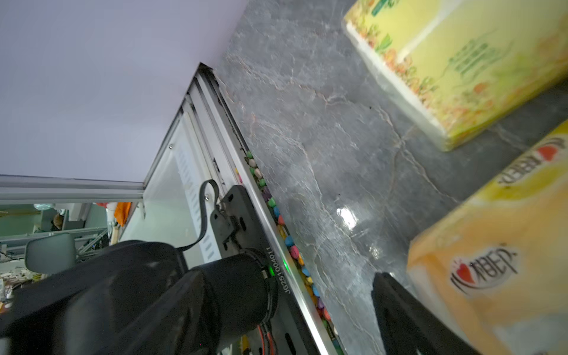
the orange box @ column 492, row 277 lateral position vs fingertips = 8.6 centimetres to the right
